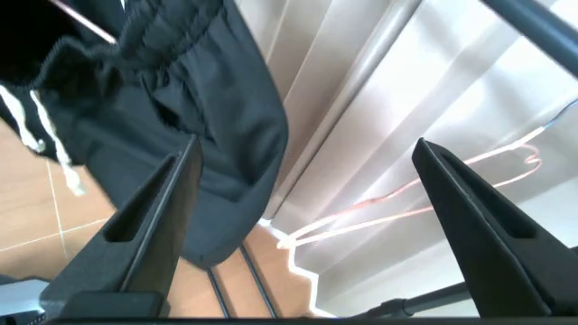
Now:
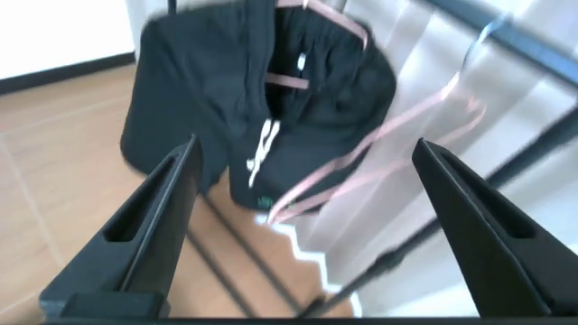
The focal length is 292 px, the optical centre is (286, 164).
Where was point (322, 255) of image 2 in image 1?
[316, 275]
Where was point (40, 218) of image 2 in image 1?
[49, 170]
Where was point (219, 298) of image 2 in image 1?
[202, 293]
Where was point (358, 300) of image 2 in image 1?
out of view
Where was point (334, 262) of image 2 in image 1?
[326, 286]
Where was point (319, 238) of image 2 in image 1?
[316, 259]
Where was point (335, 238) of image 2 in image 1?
[333, 263]
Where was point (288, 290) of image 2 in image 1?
[273, 302]
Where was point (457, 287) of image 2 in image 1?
out of view
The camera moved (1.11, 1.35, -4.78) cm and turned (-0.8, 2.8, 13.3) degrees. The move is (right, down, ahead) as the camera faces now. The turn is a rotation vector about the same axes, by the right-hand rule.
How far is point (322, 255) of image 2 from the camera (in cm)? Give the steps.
In image 1: (316, 275)
Lens distortion: small
Corrected for the turn = (316, 275) rotated by (0.8, -2.8, -13.3) degrees = (326, 262)
Disparity in y = 262 − 255 = 7 px, too small to triangulate
Estimated depth ≈ 127.7 cm
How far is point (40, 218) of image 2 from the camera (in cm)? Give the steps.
In image 1: (49, 170)
Lens distortion: small
Corrected for the turn = (49, 170) rotated by (0.8, -2.8, -13.3) degrees = (33, 224)
Disparity in x = 33 − 40 = -7 px, too small to triangulate
Estimated depth ≈ 117.8 cm
